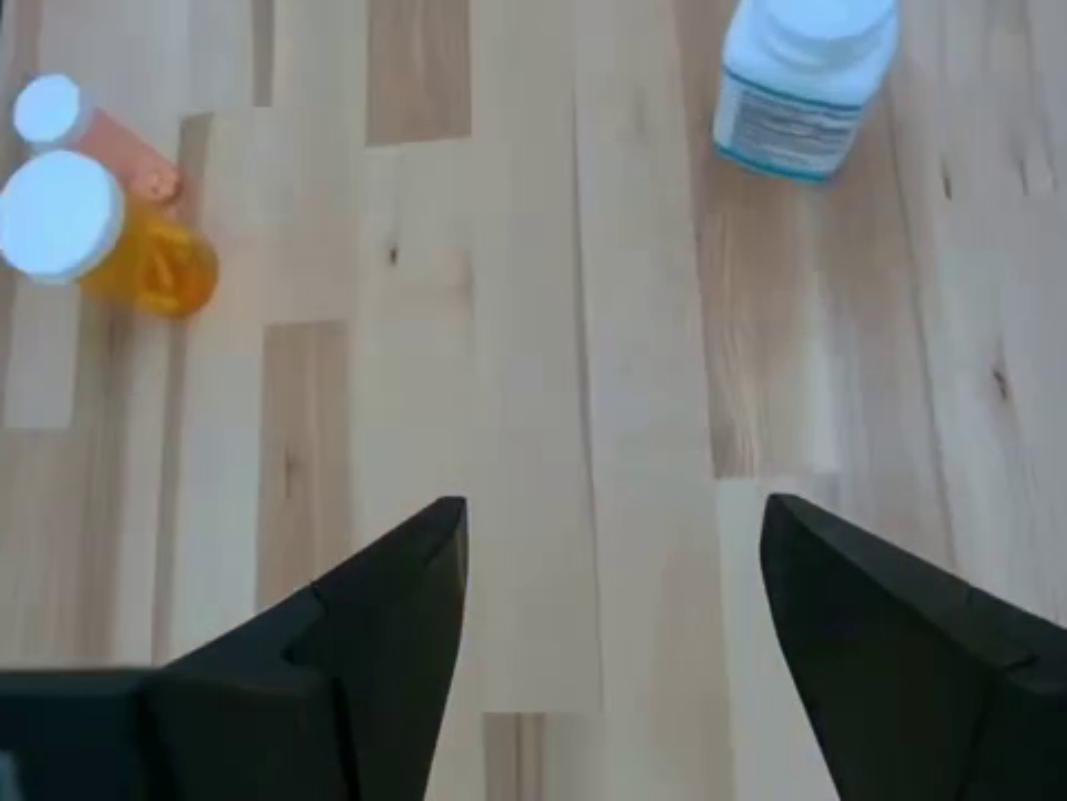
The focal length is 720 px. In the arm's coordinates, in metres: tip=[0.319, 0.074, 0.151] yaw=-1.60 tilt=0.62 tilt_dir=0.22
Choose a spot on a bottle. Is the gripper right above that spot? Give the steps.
Bottle: pixel (812, 47)
Where the gripper would land: (660, 560)
Gap right in the image ≈ 0.050 m
Gap up in the image ≈ 0.139 m
Image right, in the arm's axes = (cos(yaw), sin(yaw)) = (cos(-1.60), sin(-1.60)) = (-0.029, -1.000)
Image up, in the arm's axes = (-sin(yaw), cos(yaw)) = (1.000, -0.029)
Move = gap right × image right + gap up × image up = 0.050 × (-0.029, -1.000) + 0.139 × (1.000, -0.029) = (0.138, -0.054) m
Target = tip + move = (0.319, 0.074) + (0.138, -0.054) = (0.457, 0.020) m
Distance to move = √(0.138² + (-0.054)²) = 0.148 m
Lined up (within 0.02 m)? 0.148 ≥ 0.02, so no
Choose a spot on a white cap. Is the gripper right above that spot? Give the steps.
White cap: pixel (61, 212)
Where the gripper would land: (660, 560)
Gap right in the image ≈ -0.195 m
Gap up in the image ≈ 0.114 m
Image right, in the arm's axes = (cos(yaw), sin(yaw)) = (cos(-1.60), sin(-1.60)) = (-0.029, -1.000)
Image up, in the arm's axes = (-sin(yaw), cos(yaw)) = (1.000, -0.029)
Move = gap right × image right + gap up × image up = -0.195 × (-0.029, -1.000) + 0.114 × (1.000, -0.029) = (0.120, 0.192) m
Target = tip + move = (0.319, 0.074) + (0.120, 0.192) = (0.439, 0.266) m
Distance to move = √(0.120² + 0.192²) = 0.226 m
Lined up (within 0.02 m)? 0.226 ≥ 0.02, so no
